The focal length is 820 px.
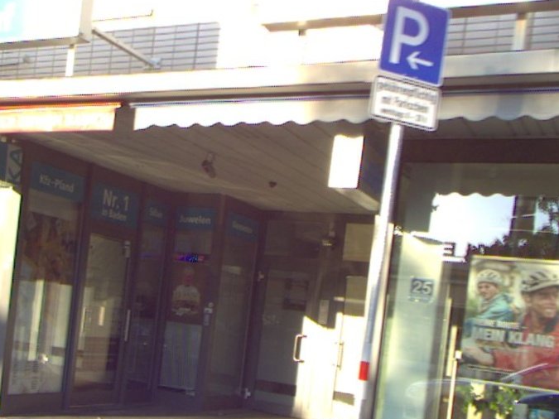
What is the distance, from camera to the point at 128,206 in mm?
10621

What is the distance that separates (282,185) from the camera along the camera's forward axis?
9.98 meters

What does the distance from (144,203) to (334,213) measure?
9.14 ft

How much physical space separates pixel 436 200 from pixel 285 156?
71.4 inches

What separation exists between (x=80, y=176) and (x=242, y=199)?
8.30ft

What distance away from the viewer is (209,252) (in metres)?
11.3

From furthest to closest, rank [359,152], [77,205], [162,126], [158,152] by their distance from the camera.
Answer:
[77,205], [158,152], [162,126], [359,152]

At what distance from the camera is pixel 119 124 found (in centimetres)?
750

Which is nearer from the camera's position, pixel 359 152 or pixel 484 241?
pixel 359 152

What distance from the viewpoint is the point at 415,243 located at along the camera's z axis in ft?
23.2

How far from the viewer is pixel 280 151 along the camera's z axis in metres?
8.10

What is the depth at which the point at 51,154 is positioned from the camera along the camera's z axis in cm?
912

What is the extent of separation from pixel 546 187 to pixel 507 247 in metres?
5.13

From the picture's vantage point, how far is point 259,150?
8137 millimetres

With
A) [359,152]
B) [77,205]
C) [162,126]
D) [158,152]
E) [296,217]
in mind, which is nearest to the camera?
[359,152]

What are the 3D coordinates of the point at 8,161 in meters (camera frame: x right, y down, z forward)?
(-2.84, -0.50, 8.42)

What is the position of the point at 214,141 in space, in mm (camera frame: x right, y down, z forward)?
(-635, -618, 7961)

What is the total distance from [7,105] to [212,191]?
4223 millimetres

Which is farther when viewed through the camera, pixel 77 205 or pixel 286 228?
pixel 286 228

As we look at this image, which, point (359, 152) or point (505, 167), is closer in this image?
point (359, 152)

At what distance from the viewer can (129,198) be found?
10655 mm

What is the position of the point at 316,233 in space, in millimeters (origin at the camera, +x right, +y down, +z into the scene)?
(628, 418, 14616)

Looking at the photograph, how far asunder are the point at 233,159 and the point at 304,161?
761mm
